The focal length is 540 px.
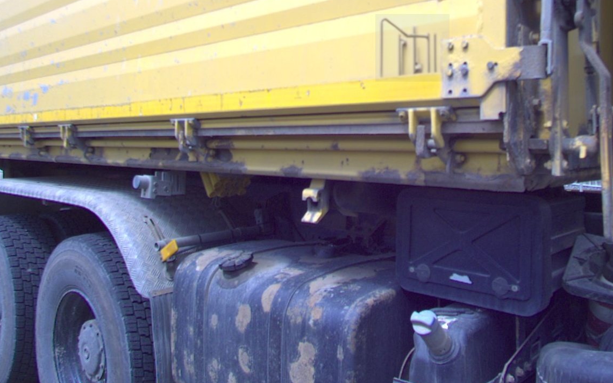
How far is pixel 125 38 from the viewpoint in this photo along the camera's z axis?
1.76 meters

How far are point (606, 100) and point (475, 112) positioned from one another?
11.5 inches

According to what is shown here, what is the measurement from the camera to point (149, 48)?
1.67 metres

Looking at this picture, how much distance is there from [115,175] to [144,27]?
1606mm

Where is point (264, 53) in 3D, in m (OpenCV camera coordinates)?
(-0.15, -0.47, 1.86)

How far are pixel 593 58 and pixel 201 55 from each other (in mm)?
1287

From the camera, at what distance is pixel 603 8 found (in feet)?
3.86

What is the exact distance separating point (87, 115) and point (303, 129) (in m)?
1.17

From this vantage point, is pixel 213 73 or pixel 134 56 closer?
pixel 134 56

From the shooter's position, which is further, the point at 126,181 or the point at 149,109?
the point at 126,181

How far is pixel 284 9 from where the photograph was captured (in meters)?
1.51

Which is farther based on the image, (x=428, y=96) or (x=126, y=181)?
(x=126, y=181)

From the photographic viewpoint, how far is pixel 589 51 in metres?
1.20

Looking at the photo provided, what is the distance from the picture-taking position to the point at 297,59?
149 centimetres

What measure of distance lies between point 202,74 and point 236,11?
251 millimetres

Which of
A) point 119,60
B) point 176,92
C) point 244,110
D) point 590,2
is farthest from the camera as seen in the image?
point 176,92

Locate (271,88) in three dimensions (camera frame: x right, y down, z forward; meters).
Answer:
(-0.12, -0.35, 1.87)

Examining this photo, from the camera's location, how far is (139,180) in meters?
2.93

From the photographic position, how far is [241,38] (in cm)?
188

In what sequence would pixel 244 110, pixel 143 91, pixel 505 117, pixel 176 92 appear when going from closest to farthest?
pixel 505 117, pixel 244 110, pixel 176 92, pixel 143 91

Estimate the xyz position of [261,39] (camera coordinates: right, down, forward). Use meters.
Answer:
(-0.16, -0.51, 1.83)

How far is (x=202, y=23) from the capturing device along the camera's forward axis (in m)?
1.92

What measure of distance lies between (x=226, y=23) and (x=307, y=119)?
57 cm
